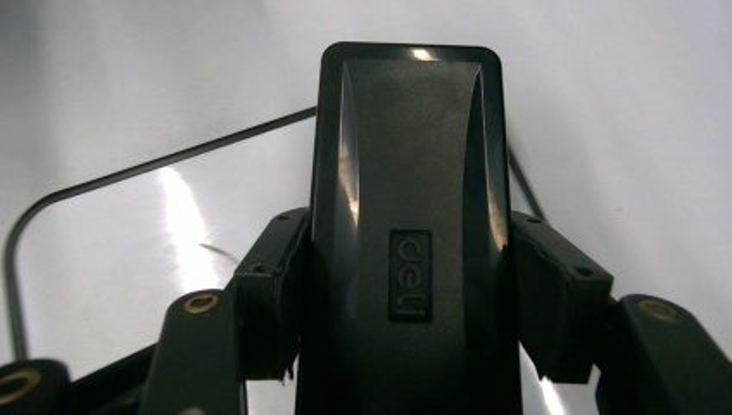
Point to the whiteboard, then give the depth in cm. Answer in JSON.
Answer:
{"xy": [130, 260], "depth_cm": 11.7}

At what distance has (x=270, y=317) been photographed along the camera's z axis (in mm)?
63

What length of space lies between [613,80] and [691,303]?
0.081 m

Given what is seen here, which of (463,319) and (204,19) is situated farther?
(204,19)

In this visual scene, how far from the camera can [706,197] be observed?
0.419ft

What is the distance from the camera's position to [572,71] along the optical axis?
13.9 centimetres

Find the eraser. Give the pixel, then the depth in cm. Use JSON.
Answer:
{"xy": [411, 215], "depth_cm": 8.1}

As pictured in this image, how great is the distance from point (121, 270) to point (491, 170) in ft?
0.369

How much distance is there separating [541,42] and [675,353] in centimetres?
12.5

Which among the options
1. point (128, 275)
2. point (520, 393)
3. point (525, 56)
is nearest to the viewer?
point (520, 393)

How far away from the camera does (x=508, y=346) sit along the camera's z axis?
0.075 m

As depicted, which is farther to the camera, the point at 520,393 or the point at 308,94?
the point at 308,94

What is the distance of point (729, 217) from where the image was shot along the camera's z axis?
126mm

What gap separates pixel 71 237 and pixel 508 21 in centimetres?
17.1

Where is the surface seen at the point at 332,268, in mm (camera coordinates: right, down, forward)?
(-7, 13, 79)

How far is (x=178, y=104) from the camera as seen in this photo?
13.3 cm

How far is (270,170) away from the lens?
12.5 cm

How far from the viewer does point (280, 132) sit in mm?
128

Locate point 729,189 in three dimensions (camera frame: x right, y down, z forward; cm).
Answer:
(12.5, -0.6, 12.9)
